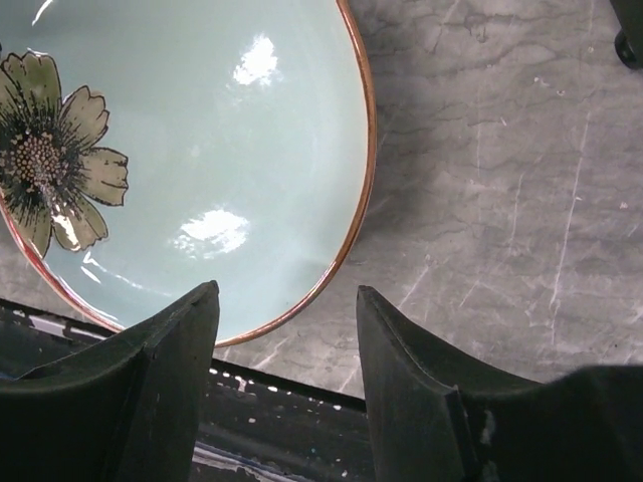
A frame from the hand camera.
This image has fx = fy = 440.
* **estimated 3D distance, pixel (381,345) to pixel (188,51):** 7.0 inches
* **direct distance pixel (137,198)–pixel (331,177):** 4.2 inches
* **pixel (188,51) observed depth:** 8.2 inches
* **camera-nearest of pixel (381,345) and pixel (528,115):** pixel (381,345)
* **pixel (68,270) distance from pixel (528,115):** 9.4 inches
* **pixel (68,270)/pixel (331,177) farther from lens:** pixel (68,270)
